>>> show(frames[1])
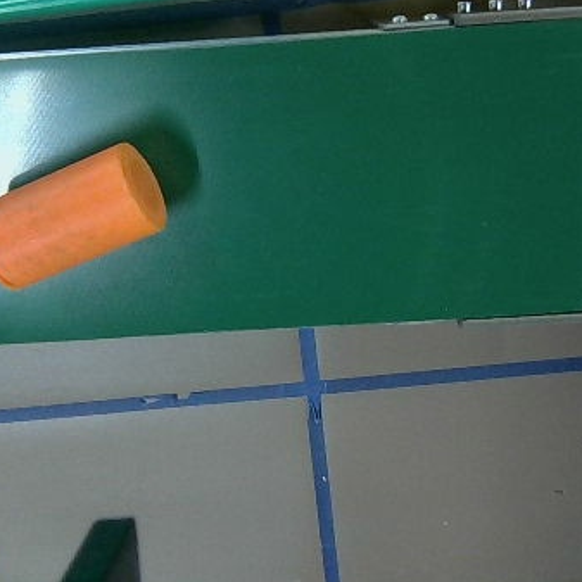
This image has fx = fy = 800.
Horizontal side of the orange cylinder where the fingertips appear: right
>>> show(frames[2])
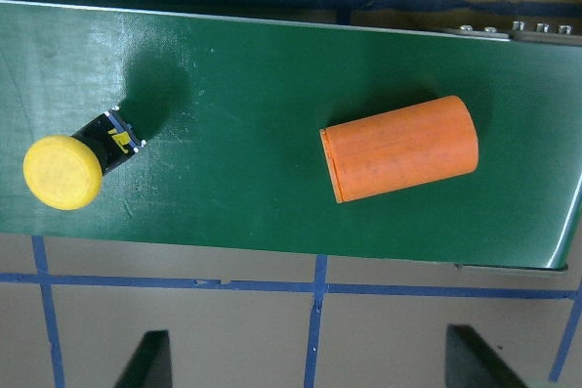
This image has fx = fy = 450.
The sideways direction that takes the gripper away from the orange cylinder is left.
